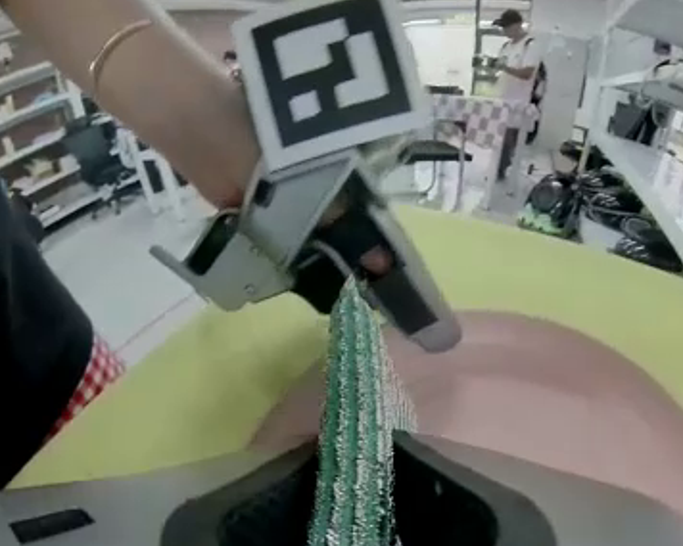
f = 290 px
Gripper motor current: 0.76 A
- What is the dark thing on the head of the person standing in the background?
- a cap
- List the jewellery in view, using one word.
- Bracelet
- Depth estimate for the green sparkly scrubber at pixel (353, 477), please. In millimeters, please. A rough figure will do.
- ~69 mm
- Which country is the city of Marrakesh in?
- Morocco
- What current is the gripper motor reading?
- 0.76 A
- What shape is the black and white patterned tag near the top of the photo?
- The tag is square.
